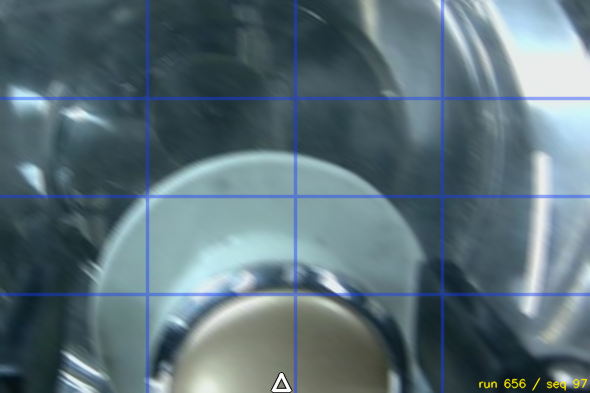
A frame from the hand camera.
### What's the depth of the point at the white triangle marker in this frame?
Roughly 123 millimeters

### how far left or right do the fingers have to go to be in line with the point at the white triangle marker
5 millimeters right

